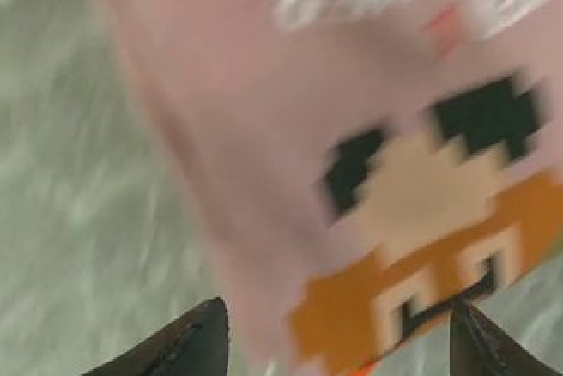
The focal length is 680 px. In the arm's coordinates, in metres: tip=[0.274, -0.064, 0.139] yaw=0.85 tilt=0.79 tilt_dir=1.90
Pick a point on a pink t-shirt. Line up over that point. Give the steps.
Pink t-shirt: at (417, 57)
Spot straight below the gripper: (265, 266)
Gap right in the image ~ 0.048 m
Gap up in the image ~ 0.059 m
Image right, in the arm's axes = (cos(yaw), sin(yaw)) = (cos(0.85), sin(0.85)) = (0.660, 0.751)
Image up, in the arm's axes = (-sin(yaw), cos(yaw)) = (-0.751, 0.660)
Move = gap right * image right + gap up * image up = 0.048 * (0.660, 0.751) + 0.059 * (-0.751, 0.660) = (-0.013, 0.075) m
Target = tip + move = (0.274, -0.064) + (-0.013, 0.075) = (0.261, 0.011) m
Length of the move = sqrt((-0.013)**2 + 0.075**2) = 0.076 m
Already lined up (within 0.02 m)? 0.076 >= 0.02, so no
